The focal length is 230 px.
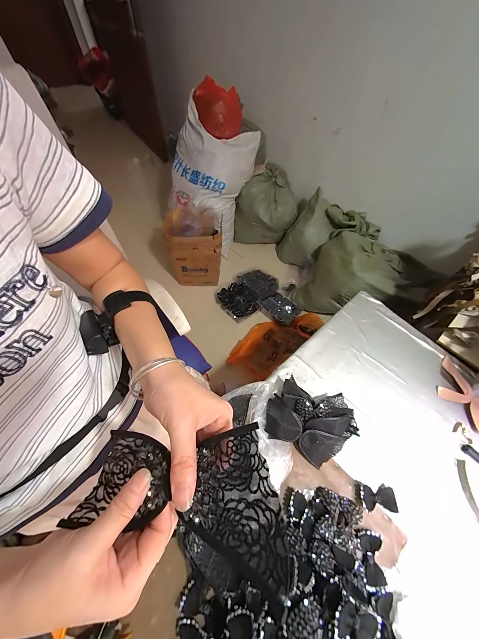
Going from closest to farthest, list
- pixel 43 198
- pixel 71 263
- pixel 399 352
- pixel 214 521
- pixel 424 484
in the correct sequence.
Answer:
pixel 214 521 → pixel 43 198 → pixel 71 263 → pixel 424 484 → pixel 399 352

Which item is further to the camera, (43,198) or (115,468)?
(115,468)

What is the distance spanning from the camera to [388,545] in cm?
49.6

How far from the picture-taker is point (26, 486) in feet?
0.924

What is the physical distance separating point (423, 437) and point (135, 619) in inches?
29.73

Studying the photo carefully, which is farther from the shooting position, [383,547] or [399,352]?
[399,352]

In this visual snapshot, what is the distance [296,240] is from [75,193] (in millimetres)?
1601

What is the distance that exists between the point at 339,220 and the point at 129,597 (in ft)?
5.669

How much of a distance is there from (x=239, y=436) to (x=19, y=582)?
0.174 meters

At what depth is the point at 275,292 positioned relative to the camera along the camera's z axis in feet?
5.253

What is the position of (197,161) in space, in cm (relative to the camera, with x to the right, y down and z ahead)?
(-25.8, -97.1, 139.9)

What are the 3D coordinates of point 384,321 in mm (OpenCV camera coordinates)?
(507, 7, 793)

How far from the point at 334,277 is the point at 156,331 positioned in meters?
1.312

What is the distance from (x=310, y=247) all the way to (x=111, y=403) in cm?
164.4

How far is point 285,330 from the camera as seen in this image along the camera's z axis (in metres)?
1.442

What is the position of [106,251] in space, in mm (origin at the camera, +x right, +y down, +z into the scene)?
(-185, -94, 317)

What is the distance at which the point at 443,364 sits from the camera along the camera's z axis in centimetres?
71.2

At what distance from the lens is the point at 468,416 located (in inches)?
25.01

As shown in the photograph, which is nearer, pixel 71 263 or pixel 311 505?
pixel 71 263

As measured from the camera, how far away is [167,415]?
204 mm

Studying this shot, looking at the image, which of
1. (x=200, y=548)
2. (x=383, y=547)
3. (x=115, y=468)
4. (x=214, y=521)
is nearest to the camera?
(x=214, y=521)

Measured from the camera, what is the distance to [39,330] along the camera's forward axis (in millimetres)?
203

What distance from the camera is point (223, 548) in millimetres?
167
